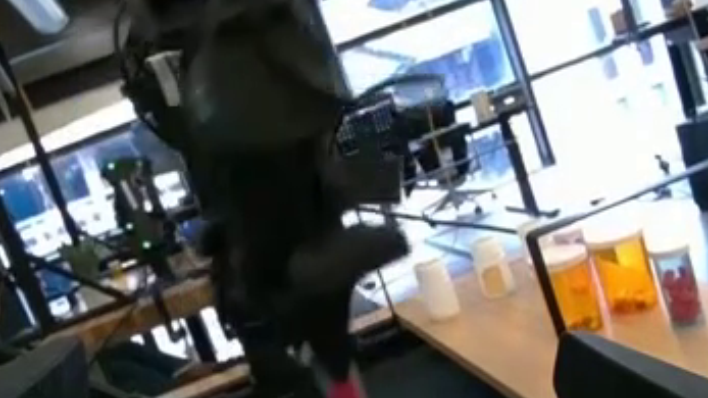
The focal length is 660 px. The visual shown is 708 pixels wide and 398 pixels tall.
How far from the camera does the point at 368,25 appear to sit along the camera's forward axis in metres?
4.442

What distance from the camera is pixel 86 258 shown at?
2.092m

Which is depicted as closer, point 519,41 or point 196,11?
point 196,11

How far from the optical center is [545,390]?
1.520ft

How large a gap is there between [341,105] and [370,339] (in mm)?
553

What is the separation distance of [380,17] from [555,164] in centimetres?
146.8

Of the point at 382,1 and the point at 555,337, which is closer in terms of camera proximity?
the point at 555,337

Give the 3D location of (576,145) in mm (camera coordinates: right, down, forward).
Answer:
(1396, -326, 4471)

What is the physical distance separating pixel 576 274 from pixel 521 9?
425.2 cm

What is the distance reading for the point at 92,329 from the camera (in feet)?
5.269

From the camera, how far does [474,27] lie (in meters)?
4.524

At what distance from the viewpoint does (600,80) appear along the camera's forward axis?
4.475 m

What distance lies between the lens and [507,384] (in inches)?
19.22

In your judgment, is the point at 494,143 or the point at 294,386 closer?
the point at 294,386

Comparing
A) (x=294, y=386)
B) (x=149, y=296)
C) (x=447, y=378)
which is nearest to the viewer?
(x=447, y=378)

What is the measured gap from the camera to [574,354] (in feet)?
0.352

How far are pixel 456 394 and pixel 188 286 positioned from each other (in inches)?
45.42

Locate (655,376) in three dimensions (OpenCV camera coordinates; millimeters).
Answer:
(39, 23, 90)

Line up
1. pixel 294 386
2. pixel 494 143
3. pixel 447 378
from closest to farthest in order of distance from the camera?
pixel 447 378 < pixel 294 386 < pixel 494 143

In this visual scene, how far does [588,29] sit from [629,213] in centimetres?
430.3

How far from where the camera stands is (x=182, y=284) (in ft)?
5.579

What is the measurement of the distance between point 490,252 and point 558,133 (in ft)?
13.000

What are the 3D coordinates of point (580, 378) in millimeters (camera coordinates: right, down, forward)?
(35, 28, 105)
